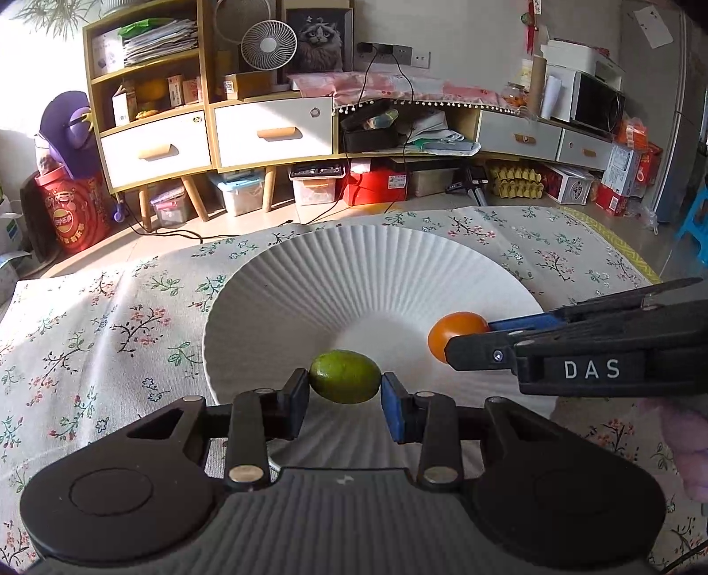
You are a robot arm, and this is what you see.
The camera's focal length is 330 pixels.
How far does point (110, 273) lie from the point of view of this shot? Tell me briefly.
From where the picture was taken, point (110, 273) is about 28.1 centimetres away.
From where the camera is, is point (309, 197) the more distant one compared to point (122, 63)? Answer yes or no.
yes
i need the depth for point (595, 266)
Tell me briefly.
Point (595, 266) is at a depth of 29.2 centimetres.
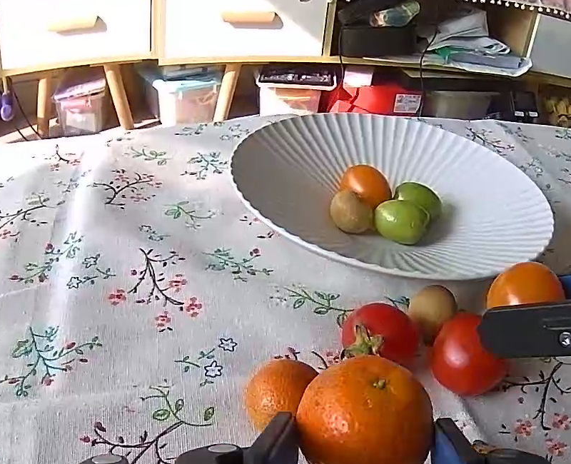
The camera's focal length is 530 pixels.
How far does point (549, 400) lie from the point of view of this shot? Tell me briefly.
From where the picture was taken, point (549, 400) is about 22.8 centimetres away.
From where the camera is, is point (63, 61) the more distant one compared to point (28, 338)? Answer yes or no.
yes
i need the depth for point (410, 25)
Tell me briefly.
Point (410, 25) is at a depth of 115.2 centimetres.
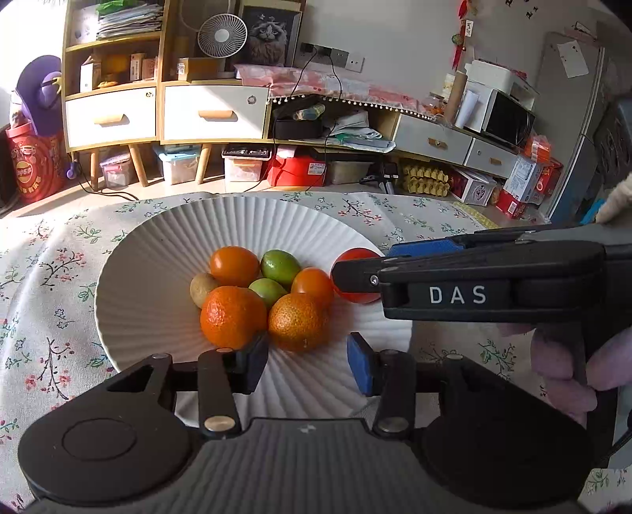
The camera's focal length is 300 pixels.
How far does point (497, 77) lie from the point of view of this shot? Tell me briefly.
From where the picture was taken, point (497, 77) is about 97.3 centimetres away.
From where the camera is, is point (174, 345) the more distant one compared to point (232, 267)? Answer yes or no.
no
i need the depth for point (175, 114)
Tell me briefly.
Point (175, 114) is at a depth of 81.2 centimetres.
